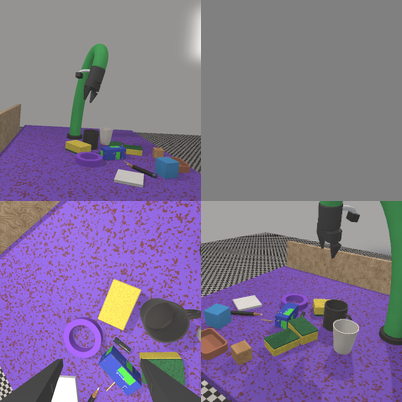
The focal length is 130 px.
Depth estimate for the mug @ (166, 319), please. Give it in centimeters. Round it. It's about 31 centimetres away.
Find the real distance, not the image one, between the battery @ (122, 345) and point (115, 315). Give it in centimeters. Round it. It's about 9 centimetres.
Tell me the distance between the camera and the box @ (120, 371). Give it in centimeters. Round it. Looks like 31 centimetres.
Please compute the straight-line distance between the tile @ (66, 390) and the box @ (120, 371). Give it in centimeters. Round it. Best guess: 20 centimetres.
